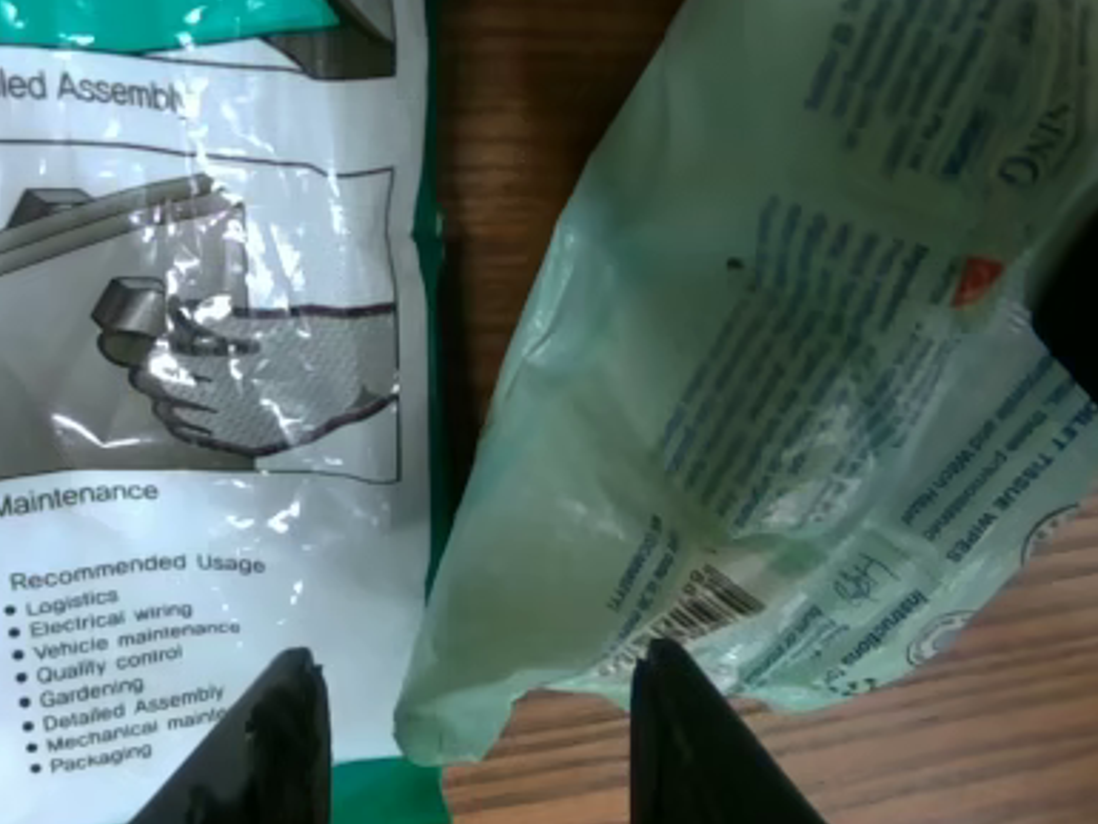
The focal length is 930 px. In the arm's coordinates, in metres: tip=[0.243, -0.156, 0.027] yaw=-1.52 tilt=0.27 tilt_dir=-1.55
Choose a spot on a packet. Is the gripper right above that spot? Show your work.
Packet: at (797, 443)
Going straight down, the gripper lands at: (446, 613)
Gap right in the picture: about 0.036 m
Gap up in the picture: about 0.023 m
Picture right, in the arm's axes = (cos(yaw), sin(yaw)) = (cos(-1.52), sin(-1.52)) = (0.051, -0.999)
Picture up, in the arm's axes = (-sin(yaw), cos(yaw)) = (0.999, 0.051)
Move = gap right * picture right + gap up * picture up = 0.036 * (0.051, -0.999) + 0.023 * (0.999, 0.051) = (0.025, -0.035) m
Target = tip + move = (0.243, -0.156) + (0.025, -0.035) = (0.268, -0.191) m
Distance to move = sqrt(0.025^2 + (-0.035)^2) = 0.043 m
Lined up (within 0.02 m)? 0.043 >= 0.02, so no
